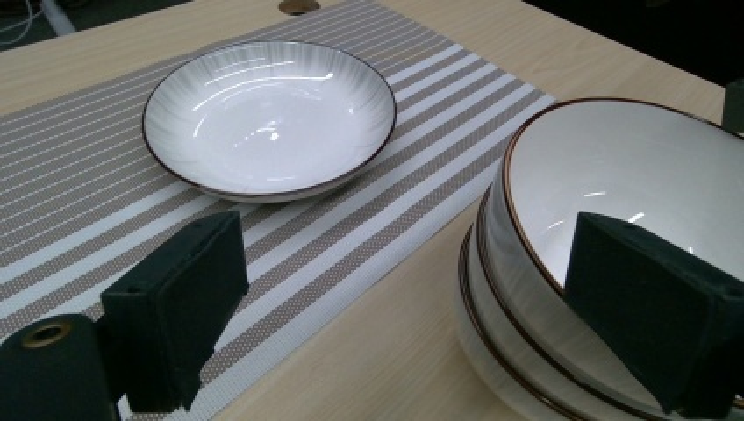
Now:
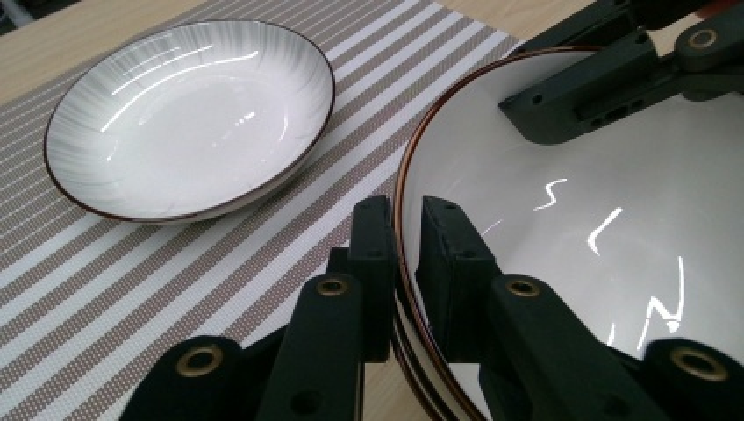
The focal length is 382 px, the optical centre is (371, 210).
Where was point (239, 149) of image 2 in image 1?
[304, 150]
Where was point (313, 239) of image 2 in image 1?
[368, 232]
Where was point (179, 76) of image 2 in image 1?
[252, 83]
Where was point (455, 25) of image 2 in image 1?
[490, 74]
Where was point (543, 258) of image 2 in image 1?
hidden
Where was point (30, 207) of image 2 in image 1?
[113, 176]
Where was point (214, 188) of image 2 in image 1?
[283, 179]
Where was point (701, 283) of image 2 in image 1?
hidden
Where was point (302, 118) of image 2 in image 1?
[362, 131]
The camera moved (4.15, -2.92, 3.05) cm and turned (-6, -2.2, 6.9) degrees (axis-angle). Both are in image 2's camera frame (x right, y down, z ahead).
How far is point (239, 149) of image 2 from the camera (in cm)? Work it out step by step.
In image 1: (304, 150)
Lens distortion: small
With the camera's turn undone = (304, 150) rotated by (6, 2.2, -6.9) degrees = (309, 117)
Shift in x = 309 - 239 = 70 px
Pixels from centre = 309 - 371 = -62 px
Depth = (focal length × move right - pixels from centre × move ahead) / shift = (382 × 4.15 - (-62) × 3.05) / 70 = (1585.3 - (-189.1)) / 70 = 1774.4 / 70 = 25.3 cm
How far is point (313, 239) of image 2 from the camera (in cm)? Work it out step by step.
In image 1: (368, 232)
Lens distortion: small
With the camera's turn undone = (368, 232) rotated by (6, 2.2, -6.9) degrees = (383, 191)
Shift in x = 383 - 313 = 70 px
Pixels from centre = 383 - 371 = 12 px
Depth = (focal length × move right - pixels from centre × move ahead) / shift = (382 × 4.15 - 12 × 3.05) / 70 = (1585.3 - 36.6) / 70 = 1548.7 / 70 = 22.1 cm
